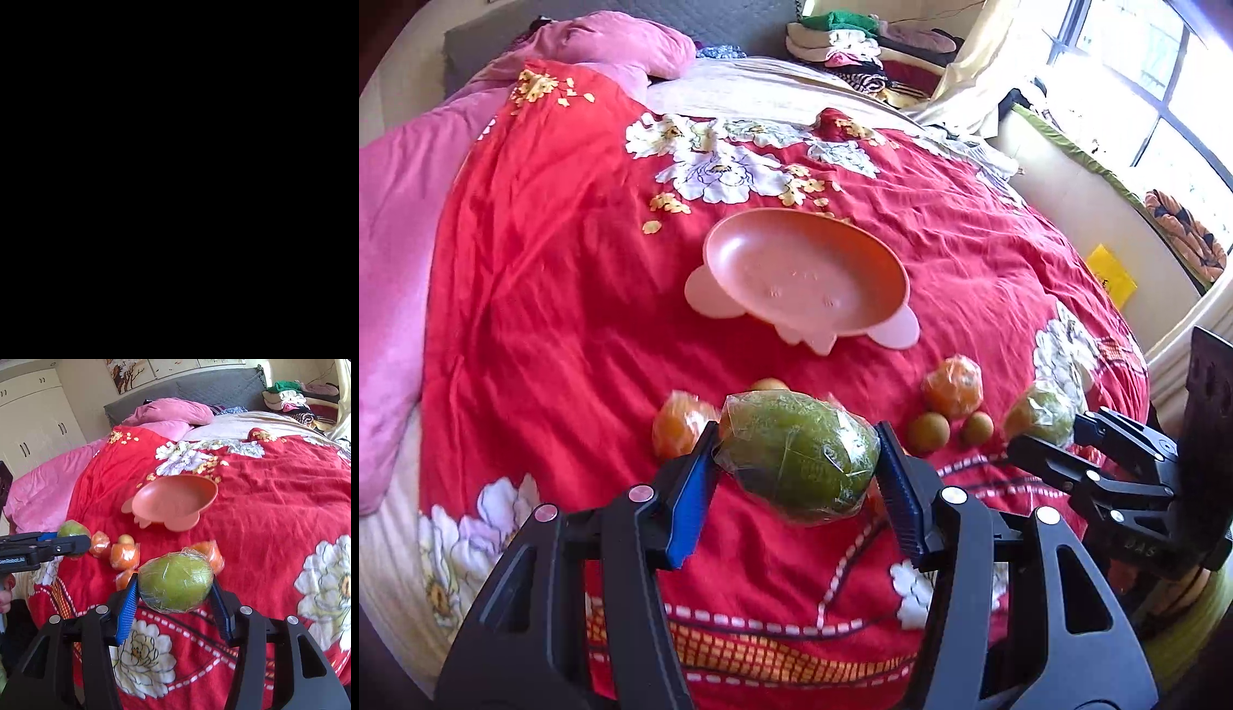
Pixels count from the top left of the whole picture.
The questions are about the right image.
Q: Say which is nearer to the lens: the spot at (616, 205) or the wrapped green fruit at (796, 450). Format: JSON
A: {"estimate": "wrapped green fruit at (796, 450)"}
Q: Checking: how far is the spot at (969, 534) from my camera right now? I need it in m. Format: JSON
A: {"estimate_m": 0.060}
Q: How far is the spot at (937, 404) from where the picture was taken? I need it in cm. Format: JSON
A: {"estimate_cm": 20.7}
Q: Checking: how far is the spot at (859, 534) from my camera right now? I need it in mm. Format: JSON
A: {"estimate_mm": 166}
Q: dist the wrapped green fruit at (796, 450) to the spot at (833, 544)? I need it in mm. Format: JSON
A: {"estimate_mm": 104}
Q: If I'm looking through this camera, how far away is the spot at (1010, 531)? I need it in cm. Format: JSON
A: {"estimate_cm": 6.3}
